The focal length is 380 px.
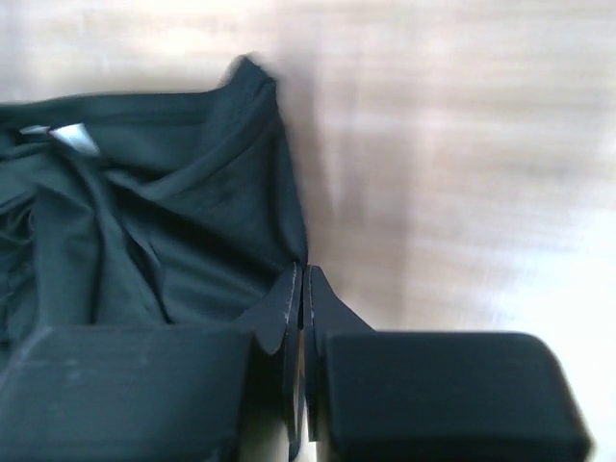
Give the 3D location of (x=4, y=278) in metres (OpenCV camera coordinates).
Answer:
(-0.175, 0.028, 0.214)

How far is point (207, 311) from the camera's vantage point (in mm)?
177

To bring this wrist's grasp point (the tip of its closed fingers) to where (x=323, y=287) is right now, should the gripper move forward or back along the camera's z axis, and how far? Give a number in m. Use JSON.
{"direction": "back", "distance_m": 0.030}

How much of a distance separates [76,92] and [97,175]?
5.5 cm

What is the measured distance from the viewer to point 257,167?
15.7 cm

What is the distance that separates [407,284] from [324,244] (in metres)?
0.039

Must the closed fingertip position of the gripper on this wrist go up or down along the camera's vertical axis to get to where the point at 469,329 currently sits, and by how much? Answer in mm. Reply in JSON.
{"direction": "down", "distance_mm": 21}

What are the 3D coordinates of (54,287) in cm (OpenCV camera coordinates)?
(-13.5, 3.0, 19.8)

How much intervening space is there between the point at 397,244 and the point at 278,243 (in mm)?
50

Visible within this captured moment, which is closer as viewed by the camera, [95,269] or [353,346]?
[353,346]

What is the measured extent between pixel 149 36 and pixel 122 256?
0.111 meters

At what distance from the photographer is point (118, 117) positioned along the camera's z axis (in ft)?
0.607

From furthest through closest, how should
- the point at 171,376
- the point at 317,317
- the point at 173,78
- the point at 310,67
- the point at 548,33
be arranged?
the point at 173,78 > the point at 310,67 > the point at 548,33 > the point at 317,317 > the point at 171,376

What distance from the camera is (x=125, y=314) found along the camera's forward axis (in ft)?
0.641

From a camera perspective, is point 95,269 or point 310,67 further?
point 95,269

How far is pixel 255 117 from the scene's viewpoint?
15.1 cm

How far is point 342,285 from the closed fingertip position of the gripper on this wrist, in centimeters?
2.3

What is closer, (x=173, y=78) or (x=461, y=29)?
(x=461, y=29)

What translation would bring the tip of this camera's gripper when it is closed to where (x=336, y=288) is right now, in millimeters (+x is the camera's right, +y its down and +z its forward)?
(15, 7, 16)

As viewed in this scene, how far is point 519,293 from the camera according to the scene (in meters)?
0.141

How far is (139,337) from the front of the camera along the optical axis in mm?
35

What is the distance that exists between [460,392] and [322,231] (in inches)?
5.29

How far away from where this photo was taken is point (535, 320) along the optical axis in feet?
0.461

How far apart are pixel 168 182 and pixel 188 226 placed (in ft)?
0.072

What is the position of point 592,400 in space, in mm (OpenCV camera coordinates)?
(104, 62, 137)

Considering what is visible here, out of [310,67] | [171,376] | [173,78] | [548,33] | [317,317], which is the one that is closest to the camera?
[171,376]

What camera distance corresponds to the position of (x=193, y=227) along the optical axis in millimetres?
174
